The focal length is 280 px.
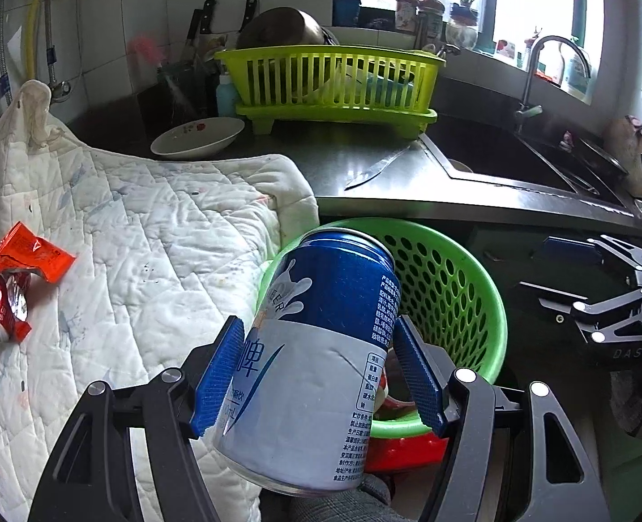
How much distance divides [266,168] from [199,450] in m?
0.323

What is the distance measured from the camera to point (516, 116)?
0.597 meters

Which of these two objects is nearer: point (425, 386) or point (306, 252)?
point (425, 386)

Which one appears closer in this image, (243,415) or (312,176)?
(243,415)

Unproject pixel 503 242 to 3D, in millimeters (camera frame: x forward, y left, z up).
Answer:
(404, -316, 29)

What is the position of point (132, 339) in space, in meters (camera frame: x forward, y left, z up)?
(0.185, 0.157, -0.067)

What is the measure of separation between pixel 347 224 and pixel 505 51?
85.5 centimetres

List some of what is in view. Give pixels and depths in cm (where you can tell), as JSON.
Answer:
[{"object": "white quilt", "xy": [147, 238], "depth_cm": 26.9}, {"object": "orange wrapper", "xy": [30, 258]}]

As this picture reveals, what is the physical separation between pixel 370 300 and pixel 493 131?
2.970ft

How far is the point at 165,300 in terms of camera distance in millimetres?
215

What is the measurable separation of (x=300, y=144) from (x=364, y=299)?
41.9 centimetres

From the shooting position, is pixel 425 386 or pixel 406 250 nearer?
pixel 425 386

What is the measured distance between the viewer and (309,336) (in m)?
0.094

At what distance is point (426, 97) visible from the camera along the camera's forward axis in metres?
0.432

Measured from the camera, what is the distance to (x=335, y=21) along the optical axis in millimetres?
548

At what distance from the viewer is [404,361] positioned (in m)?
0.103

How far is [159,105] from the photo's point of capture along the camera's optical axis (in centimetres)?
52.3

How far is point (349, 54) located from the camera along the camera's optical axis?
0.371 meters
